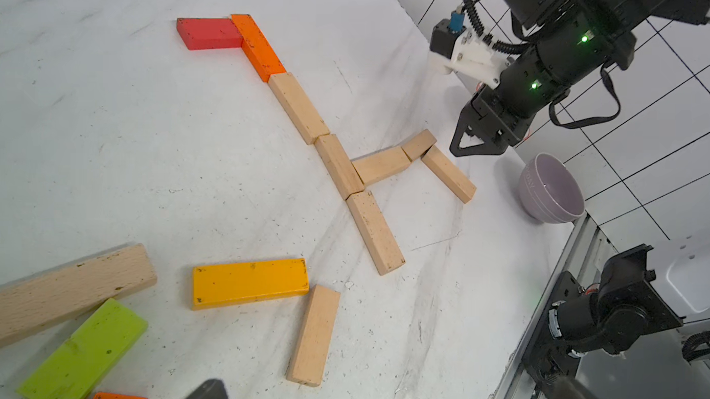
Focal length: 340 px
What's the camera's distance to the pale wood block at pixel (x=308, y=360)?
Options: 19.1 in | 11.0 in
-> 11.0 in
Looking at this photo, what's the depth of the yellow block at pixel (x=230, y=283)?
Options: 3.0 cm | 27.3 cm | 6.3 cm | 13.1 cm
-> 27.3 cm
